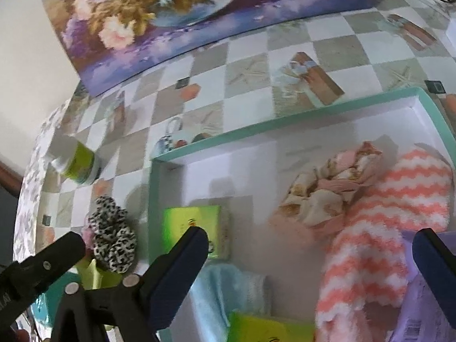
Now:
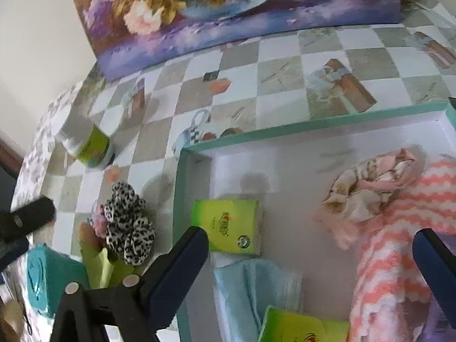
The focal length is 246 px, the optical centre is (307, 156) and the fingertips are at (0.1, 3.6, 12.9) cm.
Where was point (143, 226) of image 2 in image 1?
[124, 235]
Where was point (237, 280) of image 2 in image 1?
[204, 285]
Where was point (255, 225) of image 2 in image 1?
[218, 230]
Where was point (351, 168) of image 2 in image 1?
[311, 166]
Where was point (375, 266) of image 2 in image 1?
[330, 271]
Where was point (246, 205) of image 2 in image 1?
[210, 211]
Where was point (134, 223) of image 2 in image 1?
[117, 233]
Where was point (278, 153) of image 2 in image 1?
[243, 155]
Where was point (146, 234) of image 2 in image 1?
[128, 243]
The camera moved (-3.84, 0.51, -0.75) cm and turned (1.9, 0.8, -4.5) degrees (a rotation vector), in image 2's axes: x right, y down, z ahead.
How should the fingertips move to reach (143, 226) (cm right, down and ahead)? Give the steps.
In image 1: (124, 235)
Lens distortion: too large to triangulate
Depth by eye: about 20.6 cm
Right of the camera: about -17.1 cm
Down from the camera: about 7.2 cm
From the fingertips = (right, down, depth) - fingertips = (-17.1, 7.2, 20.6) - (0.1, 3.6, 12.9) = (-17.2, 3.6, 7.7) cm
Between the fingers? no
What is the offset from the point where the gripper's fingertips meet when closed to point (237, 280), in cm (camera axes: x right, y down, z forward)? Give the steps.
In image 1: (204, 285)
Lens distortion: too large to triangulate
Depth by eye: about 17.1 cm
Right of the camera: about -5.6 cm
Down from the camera: about 9.8 cm
From the fingertips = (right, down, depth) - fingertips = (-5.6, 9.8, 17.1) - (0.1, 3.6, 12.9) = (-5.7, 6.2, 4.2) cm
Between the fingers? no
